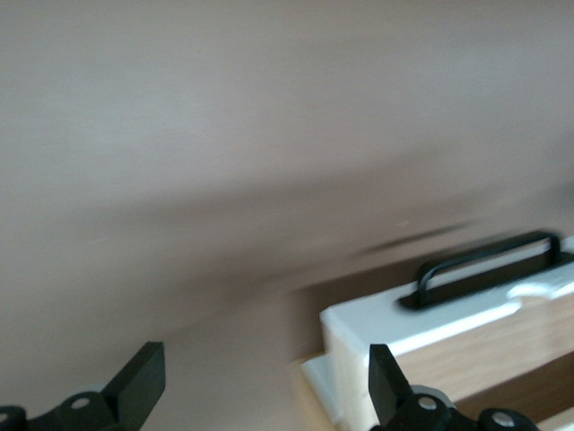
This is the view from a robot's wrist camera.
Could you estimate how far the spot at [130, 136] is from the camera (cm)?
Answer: 33.8
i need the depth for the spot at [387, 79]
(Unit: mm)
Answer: 412
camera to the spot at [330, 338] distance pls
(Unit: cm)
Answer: 32.0
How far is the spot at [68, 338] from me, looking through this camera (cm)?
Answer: 35.4
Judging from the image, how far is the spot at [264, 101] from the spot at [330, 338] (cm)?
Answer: 25.0
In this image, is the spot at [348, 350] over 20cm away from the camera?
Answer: yes
